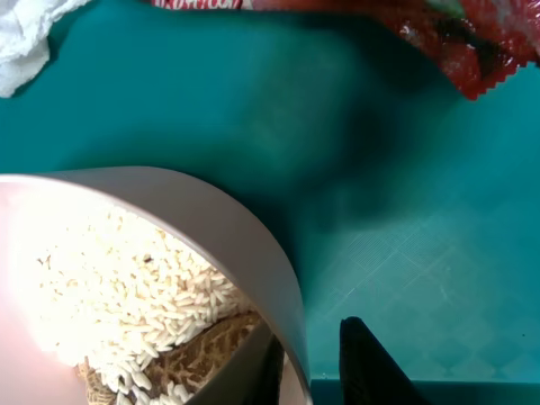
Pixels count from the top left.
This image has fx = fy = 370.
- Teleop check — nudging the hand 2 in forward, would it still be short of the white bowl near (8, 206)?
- No.
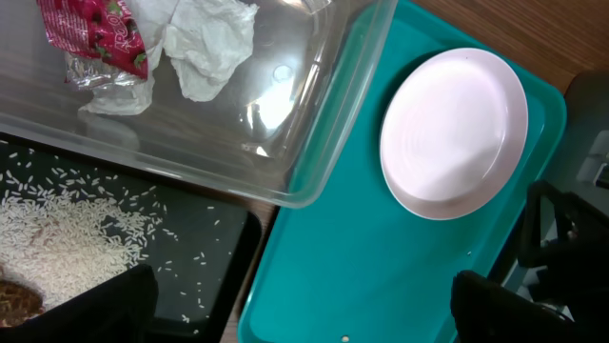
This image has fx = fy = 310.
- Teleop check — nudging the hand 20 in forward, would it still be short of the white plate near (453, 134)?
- No.
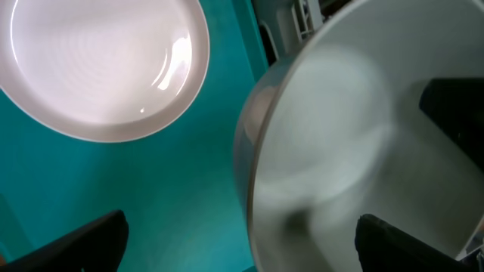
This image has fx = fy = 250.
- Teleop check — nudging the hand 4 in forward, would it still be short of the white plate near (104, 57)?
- Yes.
